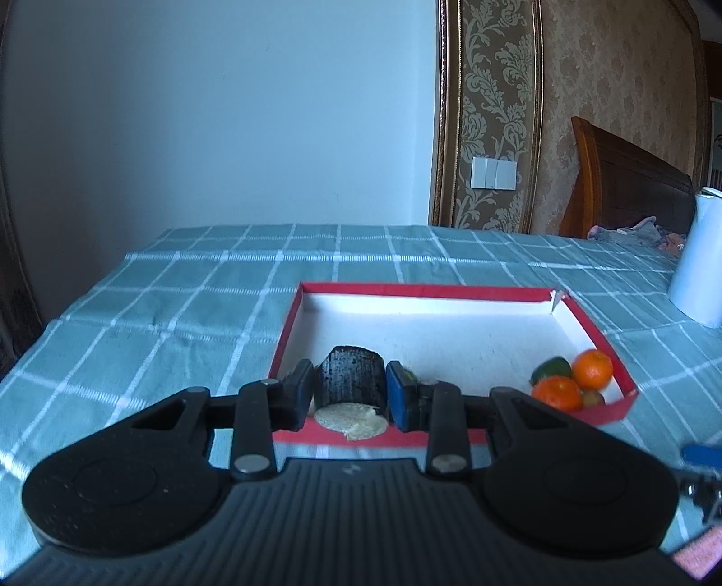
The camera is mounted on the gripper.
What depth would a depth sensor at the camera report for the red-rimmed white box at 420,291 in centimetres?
36.3 cm
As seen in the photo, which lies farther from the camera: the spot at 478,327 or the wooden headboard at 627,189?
The wooden headboard at 627,189
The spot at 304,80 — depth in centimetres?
70.2 cm
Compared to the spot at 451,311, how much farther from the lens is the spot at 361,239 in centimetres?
23.0 cm
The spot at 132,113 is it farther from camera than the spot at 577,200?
No
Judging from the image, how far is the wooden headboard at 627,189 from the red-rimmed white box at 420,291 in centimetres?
136.6 cm
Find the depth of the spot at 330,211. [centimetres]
86.6 cm
